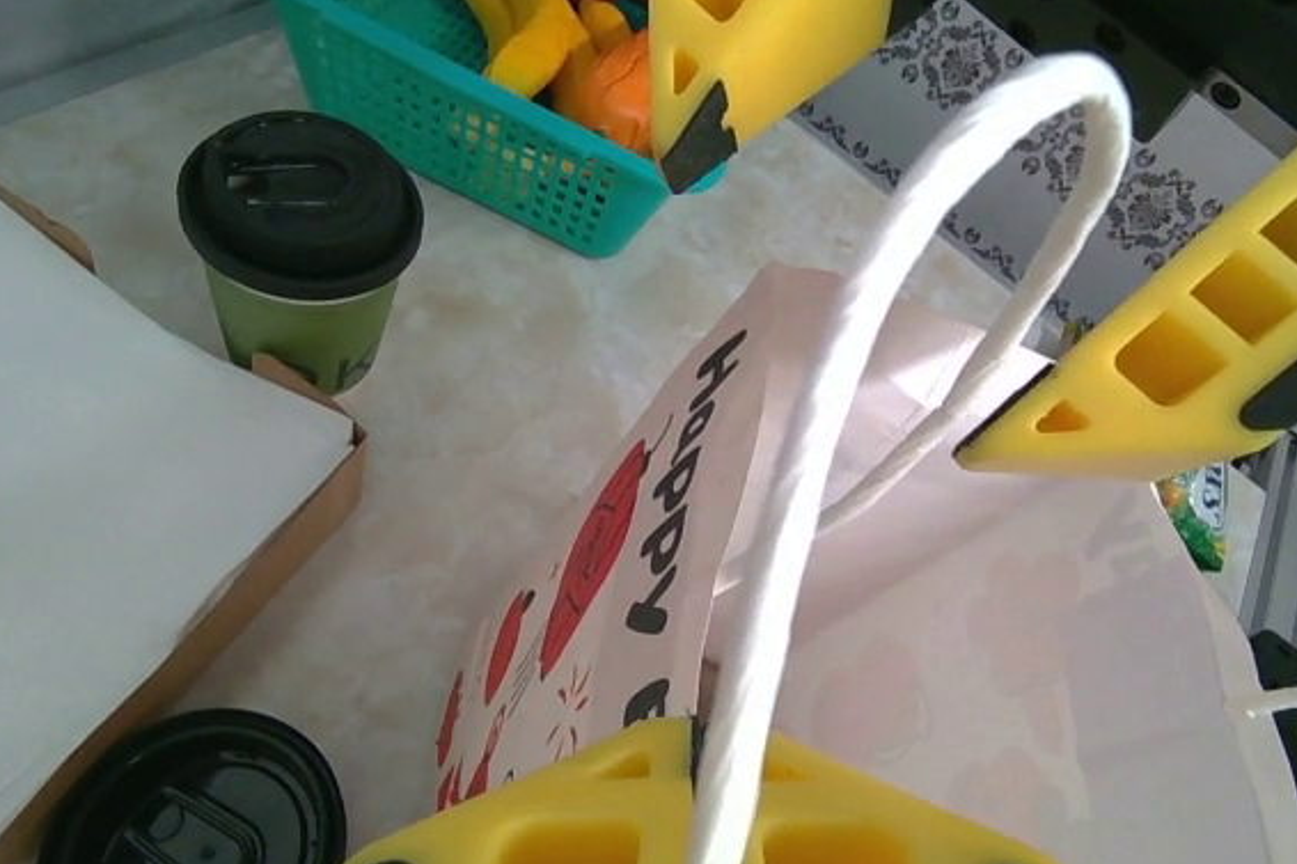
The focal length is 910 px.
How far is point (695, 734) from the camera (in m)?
0.087
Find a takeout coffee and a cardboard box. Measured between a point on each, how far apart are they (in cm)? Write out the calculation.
Takeout coffee: pixel (299, 250), depth: about 32.6 cm
Cardboard box: pixel (138, 503), depth: about 33.2 cm
Difference across the image: about 11.2 cm
Depth difference = 33.2 - 32.6 = 0.6 cm
Distance = sqrt(difference across the image^2 + depth difference^2) = sqrt(11.2^2 + 0.6^2) = 11.2 cm
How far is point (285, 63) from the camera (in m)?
0.536
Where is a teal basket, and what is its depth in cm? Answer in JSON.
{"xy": [470, 147], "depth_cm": 48.3}
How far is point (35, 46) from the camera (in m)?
0.478
